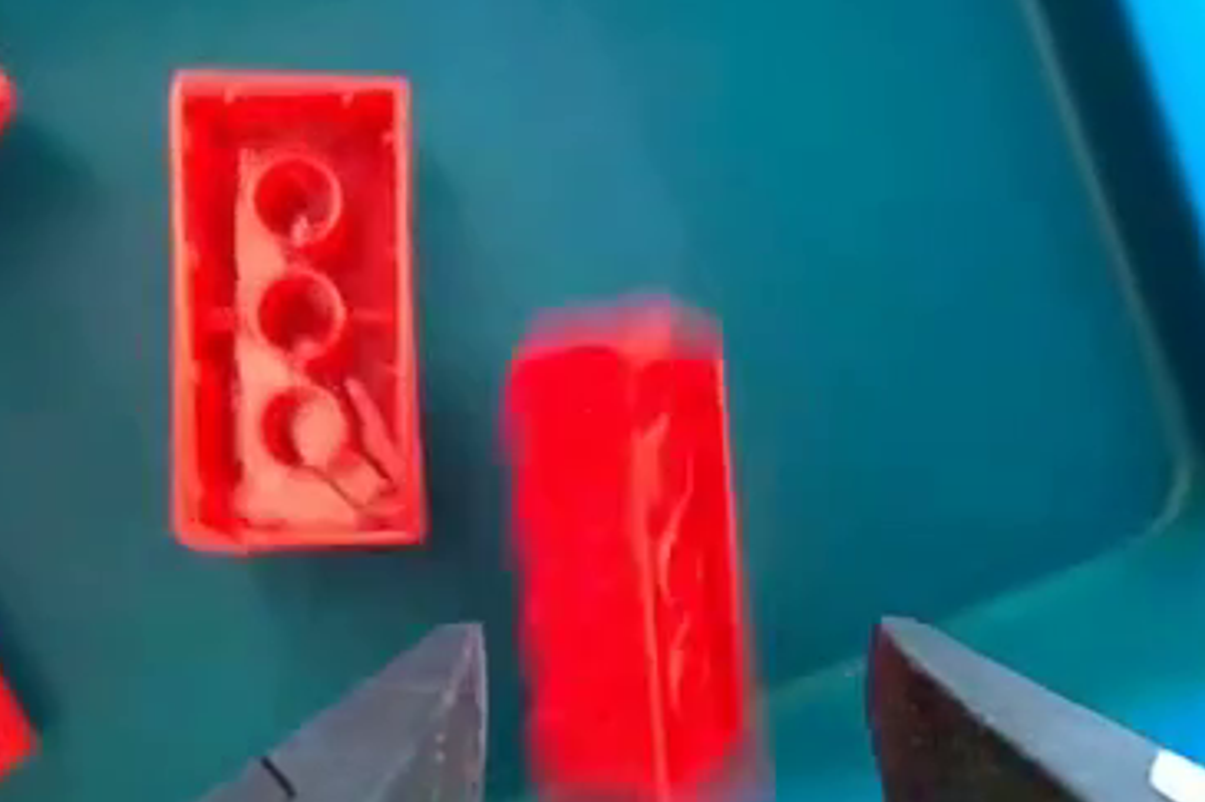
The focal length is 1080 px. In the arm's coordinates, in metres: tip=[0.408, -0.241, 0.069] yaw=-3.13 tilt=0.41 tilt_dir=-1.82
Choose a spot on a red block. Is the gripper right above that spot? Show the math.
Red block: pixel (632, 559)
Spot straight below the gripper: (638, 637)
Error right in the picture ≈ -0.001 m
Error up in the picture ≈ 0.010 m
Picture right, in the arm's axes = (cos(yaw), sin(yaw)) = (cos(-3.13), sin(-3.13)) = (-1.000, -0.012)
Picture up, in the arm's axes = (-sin(yaw), cos(yaw)) = (0.012, -1.000)
Move = error right × picture right + error up × picture up = -0.001 × (-1.000, -0.012) + 0.010 × (0.012, -1.000) = (0.001, -0.010) m
New position = tip + move = (0.408, -0.241) + (0.001, -0.010) = (0.409, -0.251) m
Distance to move = √(0.001² + (-0.010)²) = 0.010 m
Lined up (within 0.02 m)? 0.010 < 0.02, so yes
